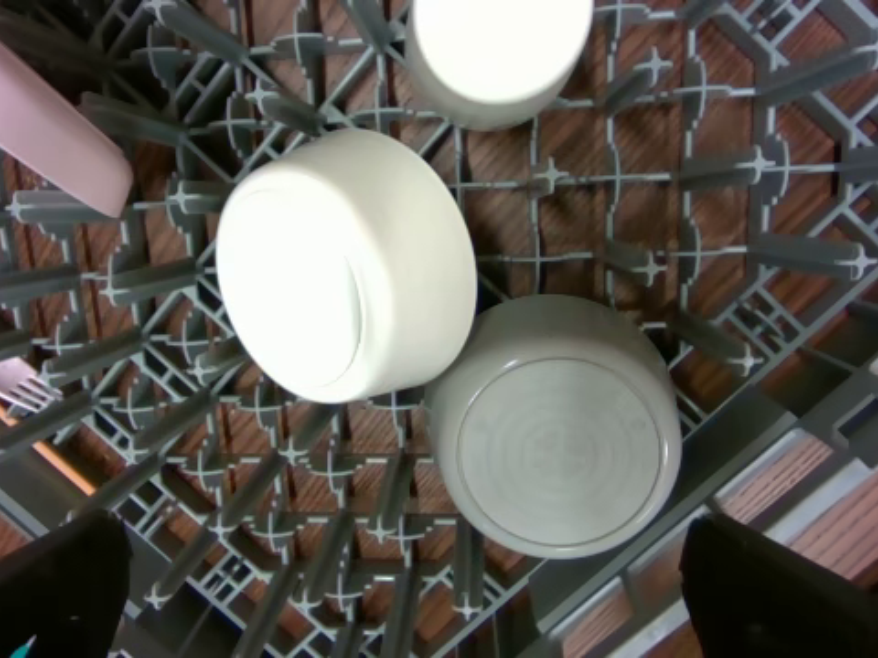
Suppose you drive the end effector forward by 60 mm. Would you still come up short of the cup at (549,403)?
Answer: Yep.
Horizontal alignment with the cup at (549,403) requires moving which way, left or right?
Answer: Right.
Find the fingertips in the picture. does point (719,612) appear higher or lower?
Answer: Lower.
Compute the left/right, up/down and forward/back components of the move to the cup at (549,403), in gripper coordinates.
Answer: Right: 58 mm, down: 56 mm, forward: 133 mm.
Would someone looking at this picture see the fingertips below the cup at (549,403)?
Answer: Yep.
